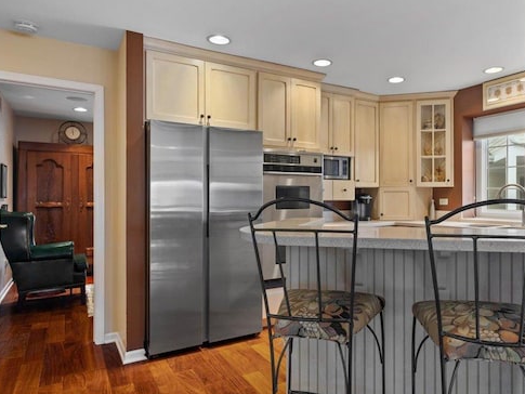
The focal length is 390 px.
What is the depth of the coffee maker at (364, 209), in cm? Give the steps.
Endpoints: (364, 194), (363, 220)
Physical size: about 31.8 cm
Size in pixels = sqrt((364 - 363)^2 + (220 - 194)^2) = 26 px
Distance from the camera = focal length * physical size / size in pixels = 390 * 31.8 / 26 = 477.0 cm
